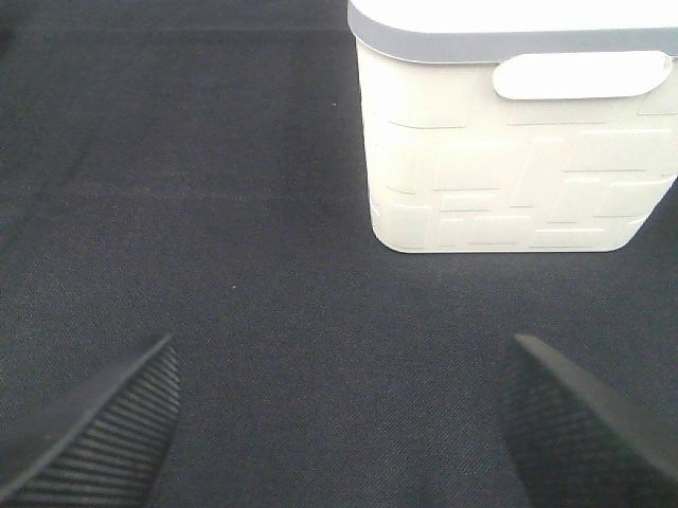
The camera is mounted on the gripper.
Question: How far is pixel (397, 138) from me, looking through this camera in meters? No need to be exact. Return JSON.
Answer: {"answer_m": 0.33}

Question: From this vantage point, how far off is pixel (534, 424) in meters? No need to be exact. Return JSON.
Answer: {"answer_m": 0.11}

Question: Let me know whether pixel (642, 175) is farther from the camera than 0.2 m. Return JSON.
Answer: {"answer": true}

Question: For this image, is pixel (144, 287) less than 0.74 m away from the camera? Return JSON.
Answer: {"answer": true}

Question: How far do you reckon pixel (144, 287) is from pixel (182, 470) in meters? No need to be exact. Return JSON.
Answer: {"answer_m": 0.15}

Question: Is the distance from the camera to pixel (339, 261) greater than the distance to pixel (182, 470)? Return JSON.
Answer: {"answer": true}

